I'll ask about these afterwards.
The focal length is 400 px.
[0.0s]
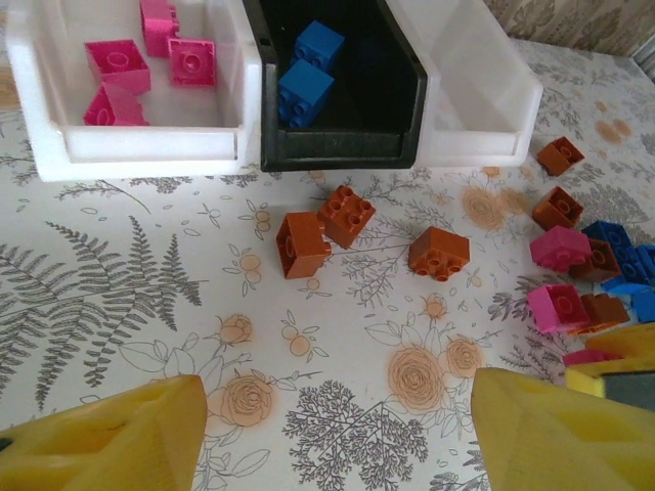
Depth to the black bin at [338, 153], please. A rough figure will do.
28 centimeters
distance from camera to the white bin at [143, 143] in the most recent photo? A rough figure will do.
23 centimeters
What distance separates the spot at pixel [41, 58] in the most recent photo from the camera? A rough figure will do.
20 centimeters
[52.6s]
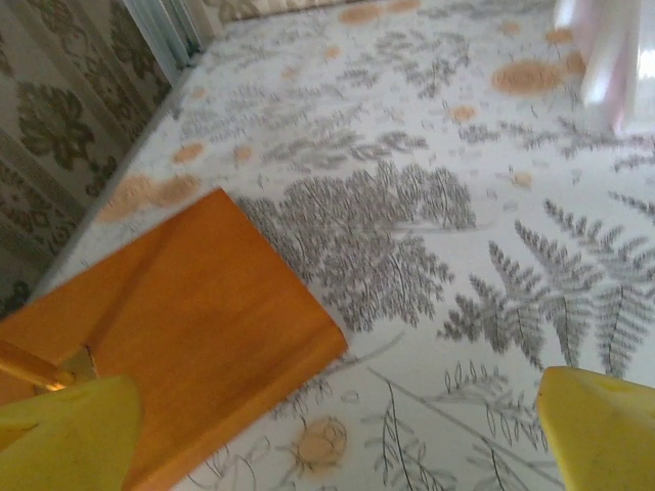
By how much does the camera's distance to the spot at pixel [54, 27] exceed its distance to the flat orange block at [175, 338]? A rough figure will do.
15 centimeters
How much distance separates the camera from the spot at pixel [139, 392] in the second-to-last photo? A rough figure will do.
8 centimeters
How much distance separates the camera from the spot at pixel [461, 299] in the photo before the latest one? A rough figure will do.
30 centimeters
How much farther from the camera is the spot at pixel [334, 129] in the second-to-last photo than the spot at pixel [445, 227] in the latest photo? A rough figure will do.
7 centimeters
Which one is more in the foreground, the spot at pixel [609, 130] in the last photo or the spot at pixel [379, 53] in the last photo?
the spot at pixel [609, 130] in the last photo
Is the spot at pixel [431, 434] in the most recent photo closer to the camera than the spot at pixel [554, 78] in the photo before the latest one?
yes
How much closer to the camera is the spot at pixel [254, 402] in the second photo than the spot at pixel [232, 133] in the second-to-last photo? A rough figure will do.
9 centimeters
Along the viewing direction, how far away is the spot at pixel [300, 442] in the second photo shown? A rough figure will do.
15 centimeters
